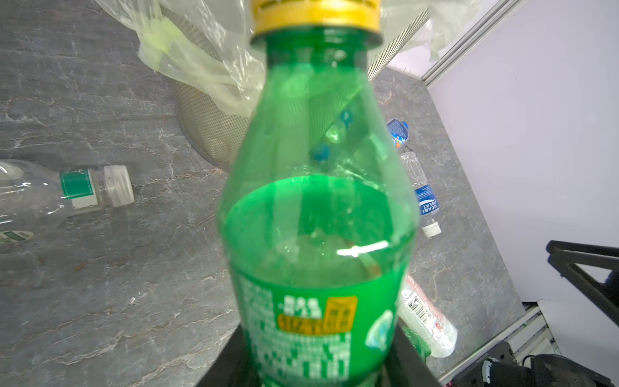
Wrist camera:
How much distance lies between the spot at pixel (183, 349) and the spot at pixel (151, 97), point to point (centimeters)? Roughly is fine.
30 cm
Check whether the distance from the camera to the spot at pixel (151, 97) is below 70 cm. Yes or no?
yes
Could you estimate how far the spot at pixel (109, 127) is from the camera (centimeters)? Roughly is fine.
27 cm
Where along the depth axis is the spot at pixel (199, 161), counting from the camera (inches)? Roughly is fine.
12 in
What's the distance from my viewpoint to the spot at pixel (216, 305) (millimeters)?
254 mm
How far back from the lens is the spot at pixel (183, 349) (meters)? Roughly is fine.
0.23 m
